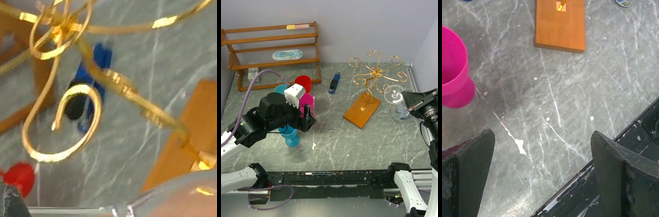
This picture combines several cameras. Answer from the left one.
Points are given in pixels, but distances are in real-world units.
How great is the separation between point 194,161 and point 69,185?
8.02 inches

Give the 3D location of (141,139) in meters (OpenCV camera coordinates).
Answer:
(0.044, 0.045, 0.649)

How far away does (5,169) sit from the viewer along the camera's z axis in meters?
0.773

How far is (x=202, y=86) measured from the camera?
0.613 m

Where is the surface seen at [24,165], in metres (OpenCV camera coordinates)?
(-0.145, 0.098, 0.744)

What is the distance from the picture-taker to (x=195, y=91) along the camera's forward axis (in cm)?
61.5

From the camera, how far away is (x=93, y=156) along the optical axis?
681 millimetres

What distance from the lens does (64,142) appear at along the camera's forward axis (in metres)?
0.724

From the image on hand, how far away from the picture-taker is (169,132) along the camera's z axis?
0.630 meters

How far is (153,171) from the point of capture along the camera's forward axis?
592 millimetres

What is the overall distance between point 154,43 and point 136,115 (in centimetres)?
12.2

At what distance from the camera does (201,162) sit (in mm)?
563

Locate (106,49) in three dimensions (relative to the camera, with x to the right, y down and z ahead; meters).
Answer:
(-0.007, -0.099, 0.755)

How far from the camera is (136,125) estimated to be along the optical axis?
0.664 meters
